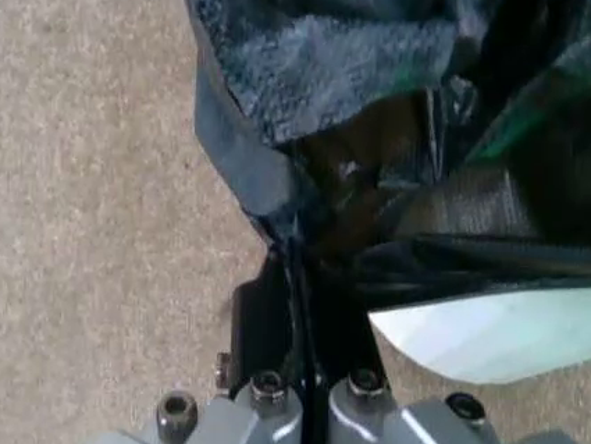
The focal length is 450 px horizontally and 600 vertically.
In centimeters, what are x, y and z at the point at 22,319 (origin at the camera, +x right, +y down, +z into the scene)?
(-20.7, 5.5, 31.8)

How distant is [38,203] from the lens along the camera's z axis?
350 millimetres

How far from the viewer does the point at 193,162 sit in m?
0.370

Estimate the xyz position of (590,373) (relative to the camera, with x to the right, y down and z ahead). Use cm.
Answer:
(20.8, 8.1, 33.5)

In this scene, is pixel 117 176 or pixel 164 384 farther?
pixel 117 176

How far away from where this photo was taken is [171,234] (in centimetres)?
34.8

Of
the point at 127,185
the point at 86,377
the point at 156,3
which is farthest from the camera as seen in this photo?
the point at 156,3

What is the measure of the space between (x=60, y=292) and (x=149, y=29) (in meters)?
0.199

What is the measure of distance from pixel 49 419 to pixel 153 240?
0.124 metres

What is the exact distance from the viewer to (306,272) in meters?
0.127

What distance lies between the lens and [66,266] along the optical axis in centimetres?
33.4

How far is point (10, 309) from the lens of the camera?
1.050 ft

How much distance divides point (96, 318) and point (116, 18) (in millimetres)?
218

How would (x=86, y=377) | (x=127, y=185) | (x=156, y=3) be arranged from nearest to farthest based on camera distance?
(x=86, y=377)
(x=127, y=185)
(x=156, y=3)

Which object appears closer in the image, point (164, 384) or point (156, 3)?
point (164, 384)

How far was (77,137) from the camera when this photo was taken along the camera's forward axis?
1.222ft

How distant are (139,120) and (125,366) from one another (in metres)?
0.161

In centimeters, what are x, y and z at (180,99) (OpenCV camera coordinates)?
(-10.1, -8.0, 39.0)

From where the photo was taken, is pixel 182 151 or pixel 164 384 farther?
pixel 182 151

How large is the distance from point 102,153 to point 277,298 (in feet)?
0.984

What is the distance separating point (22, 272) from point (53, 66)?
5.91 inches

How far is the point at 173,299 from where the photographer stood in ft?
1.087

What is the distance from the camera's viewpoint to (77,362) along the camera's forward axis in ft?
1.021
